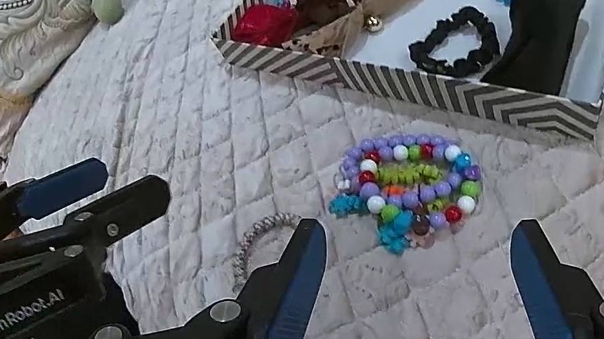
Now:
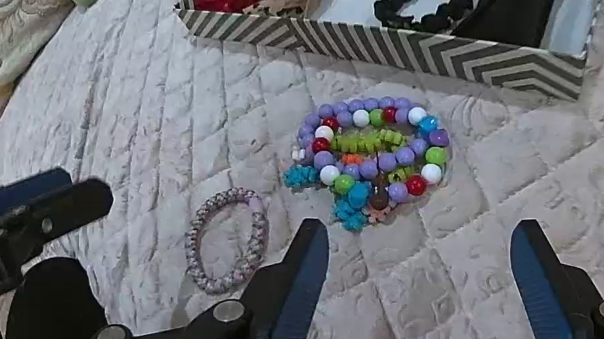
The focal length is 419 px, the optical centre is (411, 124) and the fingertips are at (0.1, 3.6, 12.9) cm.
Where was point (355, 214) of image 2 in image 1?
[398, 239]
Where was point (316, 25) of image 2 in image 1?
[358, 65]
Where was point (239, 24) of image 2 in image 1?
[279, 58]
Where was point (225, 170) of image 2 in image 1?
[269, 196]
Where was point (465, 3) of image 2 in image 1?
[493, 49]
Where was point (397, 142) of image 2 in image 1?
[434, 175]
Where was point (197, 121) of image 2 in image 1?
[238, 148]
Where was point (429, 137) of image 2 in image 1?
[464, 172]
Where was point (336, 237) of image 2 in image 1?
[381, 258]
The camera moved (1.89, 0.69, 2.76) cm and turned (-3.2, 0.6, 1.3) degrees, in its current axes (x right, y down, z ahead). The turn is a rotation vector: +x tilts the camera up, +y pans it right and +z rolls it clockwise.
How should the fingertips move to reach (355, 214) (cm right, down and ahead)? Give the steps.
Match in image 1: (398, 239)
Lens distortion: small
Corrected for the turn = (398, 239) rotated by (3.2, -0.6, -1.3) degrees = (396, 215)
Disparity in x = 396 - 355 = 41 px
Pixels from centre = 396 - 411 = -15 px
Depth = (focal length * move right - pixels from centre * move ahead) / disparity = (419 * 1.89 - (-15) * 2.76) / 41 = (791.91 - (-41.4)) / 41 = 833.31 / 41 = 20.3 cm
Right of the camera: about -2.8 cm
Down from the camera: about 4.5 cm
Offset = (right, down, depth) - fingertips = (-2.8, 4.5, 20.3) - (0.1, 3.6, 12.9) = (-2.9, 0.9, 7.4) cm
Would the fingertips close on that exact spot? no
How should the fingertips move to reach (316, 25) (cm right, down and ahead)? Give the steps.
Match in image 1: (358, 65)
Lens distortion: too large to triangulate
Estimated depth: about 24.2 cm
Right of the camera: about -5.7 cm
Down from the camera: about -5.9 cm
Offset = (right, down, depth) - fingertips = (-5.7, -5.9, 24.2) - (0.1, 3.6, 12.9) = (-5.8, -9.5, 11.3) cm
Would the fingertips close on that exact spot? no
